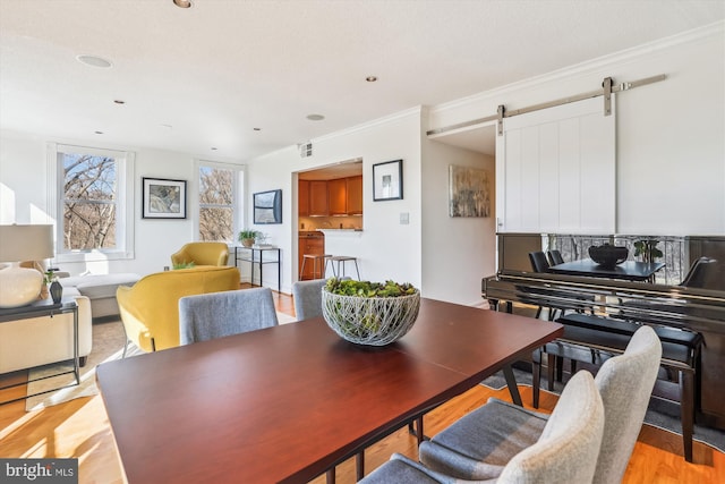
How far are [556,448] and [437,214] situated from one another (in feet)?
12.8

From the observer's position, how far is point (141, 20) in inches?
92.4

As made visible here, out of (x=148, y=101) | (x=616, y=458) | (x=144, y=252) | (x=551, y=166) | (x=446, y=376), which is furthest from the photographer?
(x=144, y=252)

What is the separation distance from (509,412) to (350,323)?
67cm

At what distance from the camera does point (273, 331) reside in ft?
4.90

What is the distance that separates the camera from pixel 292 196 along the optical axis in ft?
19.9

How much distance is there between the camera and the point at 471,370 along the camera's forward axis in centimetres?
107

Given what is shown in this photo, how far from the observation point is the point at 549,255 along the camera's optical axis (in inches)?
113

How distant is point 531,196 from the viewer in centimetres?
337

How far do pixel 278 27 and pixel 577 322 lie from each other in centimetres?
280

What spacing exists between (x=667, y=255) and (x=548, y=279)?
27.6 inches

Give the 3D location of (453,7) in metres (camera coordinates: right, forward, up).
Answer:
(0.55, 2.23, 1.41)

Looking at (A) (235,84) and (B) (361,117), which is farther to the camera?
(B) (361,117)

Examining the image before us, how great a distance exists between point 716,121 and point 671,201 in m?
0.57

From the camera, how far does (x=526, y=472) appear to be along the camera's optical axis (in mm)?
467

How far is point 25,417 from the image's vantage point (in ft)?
7.23

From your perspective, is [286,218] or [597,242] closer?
[597,242]

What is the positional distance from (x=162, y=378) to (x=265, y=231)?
5.89 metres

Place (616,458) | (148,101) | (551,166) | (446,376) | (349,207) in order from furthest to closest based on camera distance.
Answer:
(349,207) > (148,101) > (551,166) > (446,376) > (616,458)

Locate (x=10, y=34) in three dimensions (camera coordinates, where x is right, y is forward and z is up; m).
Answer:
(-2.38, 2.50, 1.40)

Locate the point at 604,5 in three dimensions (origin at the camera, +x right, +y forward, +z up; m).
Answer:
(1.45, 2.21, 1.42)

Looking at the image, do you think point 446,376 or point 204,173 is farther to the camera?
point 204,173

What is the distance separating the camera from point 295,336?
1433mm
